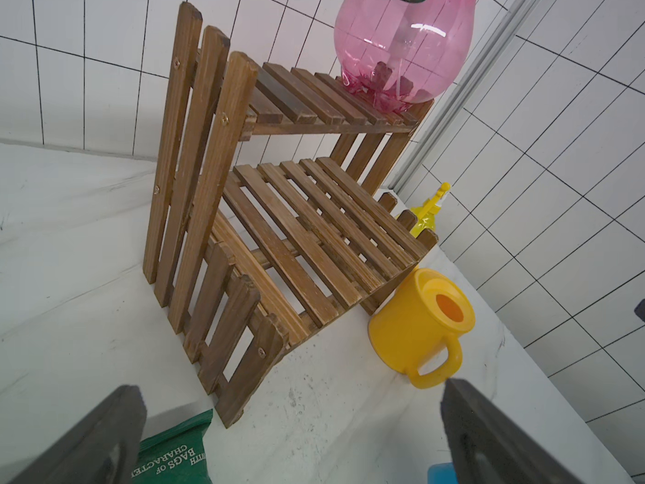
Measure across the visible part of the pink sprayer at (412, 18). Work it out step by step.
True size ≈ 12.7 cm
Edge pixels: (344, 0), (471, 34)
Size in pixels = √((471 − 344)² + (34 − 0)²) = 131 px
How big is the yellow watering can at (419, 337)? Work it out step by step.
True size ≈ 13.7 cm
Edge pixels: (393, 369), (460, 290)
Size in pixels = √((460 − 393)² + (369 − 290)²) = 104 px
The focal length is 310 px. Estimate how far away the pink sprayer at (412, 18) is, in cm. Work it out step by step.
Distance from the camera = focal length × true size / size in pixels = 310 × 12.7 / 131 = 30.1 cm
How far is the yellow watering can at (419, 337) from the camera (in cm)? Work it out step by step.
Distance from the camera = focal length × true size / size in pixels = 310 × 13.7 / 104 = 40.8 cm
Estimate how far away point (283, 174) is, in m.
0.404
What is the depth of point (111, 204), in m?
0.445
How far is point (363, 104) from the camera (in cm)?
33.5
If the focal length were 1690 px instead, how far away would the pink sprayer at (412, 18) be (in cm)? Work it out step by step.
Distance from the camera = focal length × true size / size in pixels = 1690 × 12.7 / 131 = 163.8 cm
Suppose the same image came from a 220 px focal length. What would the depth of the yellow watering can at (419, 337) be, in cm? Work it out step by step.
Distance from the camera = focal length × true size / size in pixels = 220 × 13.7 / 104 = 29.0 cm
